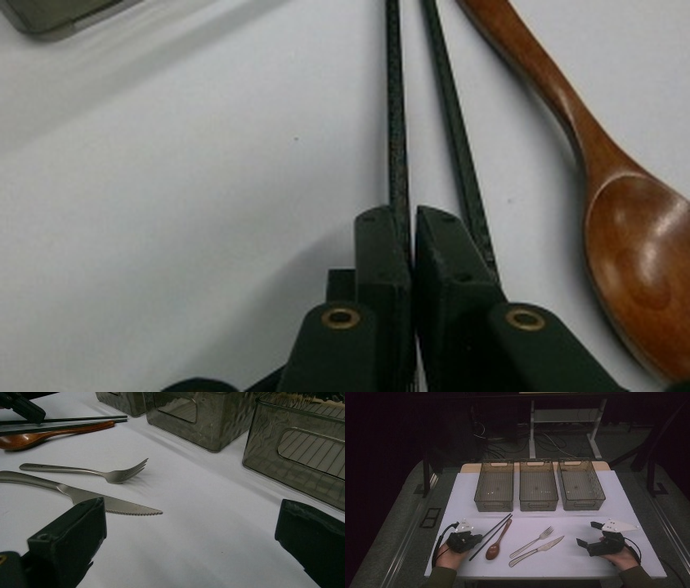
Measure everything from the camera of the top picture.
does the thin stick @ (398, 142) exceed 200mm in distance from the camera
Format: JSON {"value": false}
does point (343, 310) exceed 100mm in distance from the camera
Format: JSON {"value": false}
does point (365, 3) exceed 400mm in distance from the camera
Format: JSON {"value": false}
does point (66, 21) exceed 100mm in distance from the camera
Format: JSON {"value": true}
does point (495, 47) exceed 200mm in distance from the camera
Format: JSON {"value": false}
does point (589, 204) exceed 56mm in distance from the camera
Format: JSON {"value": true}
